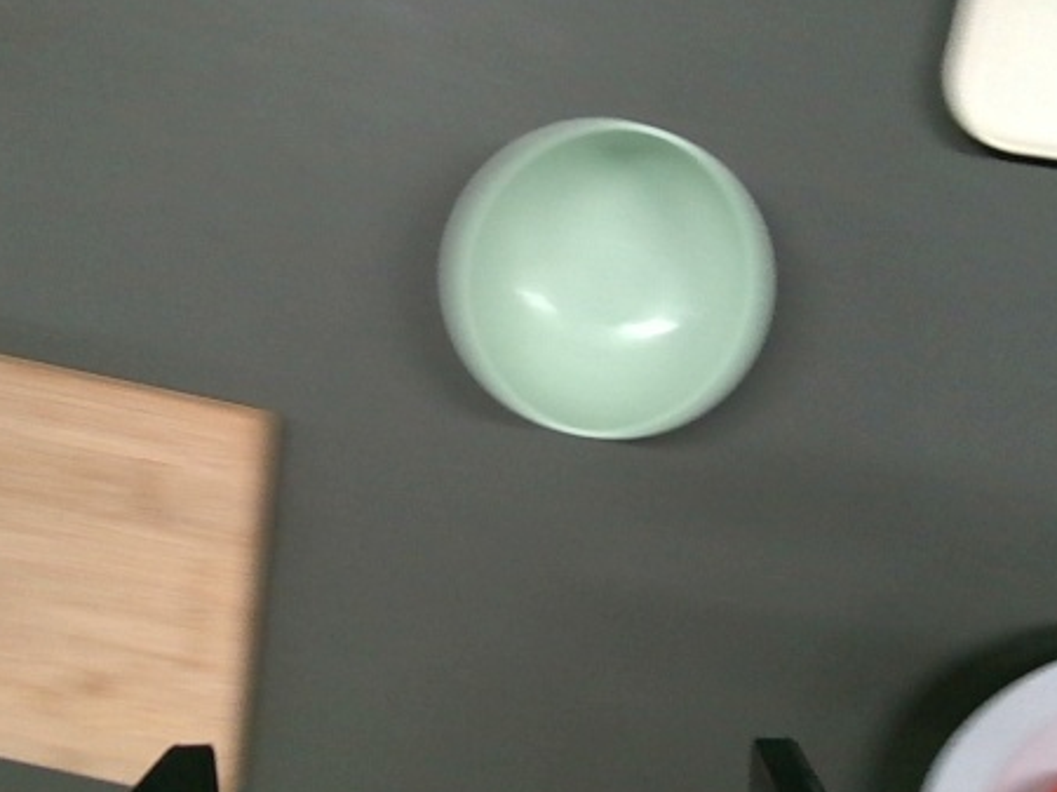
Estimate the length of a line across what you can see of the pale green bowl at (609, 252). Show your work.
Real span: about 13.7 cm
Opposite edges: (607, 121), (607, 438)
Span in pixels = 438 - 121 = 317 px
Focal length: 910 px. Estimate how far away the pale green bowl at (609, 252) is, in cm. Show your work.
Distance from the camera = focal length * real span / span in pixels = 910 * 13.7 / 317 = 39.3 cm
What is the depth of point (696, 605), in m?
0.483
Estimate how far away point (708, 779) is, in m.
0.510
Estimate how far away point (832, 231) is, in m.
0.428
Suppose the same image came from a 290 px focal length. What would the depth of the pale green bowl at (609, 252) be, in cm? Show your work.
Distance from the camera = focal length * real span / span in pixels = 290 * 13.7 / 317 = 12.5 cm
